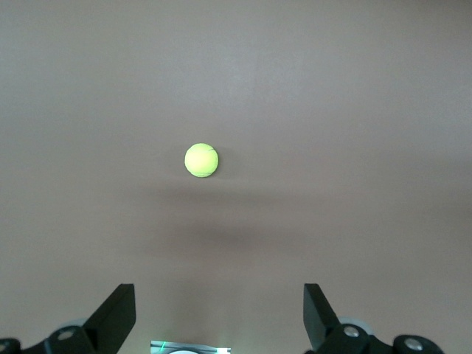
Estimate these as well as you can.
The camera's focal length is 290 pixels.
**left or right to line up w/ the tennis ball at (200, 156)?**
left

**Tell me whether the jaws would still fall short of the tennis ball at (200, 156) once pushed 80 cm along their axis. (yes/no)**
No

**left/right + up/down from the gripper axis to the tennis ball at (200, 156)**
6.1 cm left, 7.3 cm up

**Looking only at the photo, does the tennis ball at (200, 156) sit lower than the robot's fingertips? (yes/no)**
No

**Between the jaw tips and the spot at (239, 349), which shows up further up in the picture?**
The jaw tips

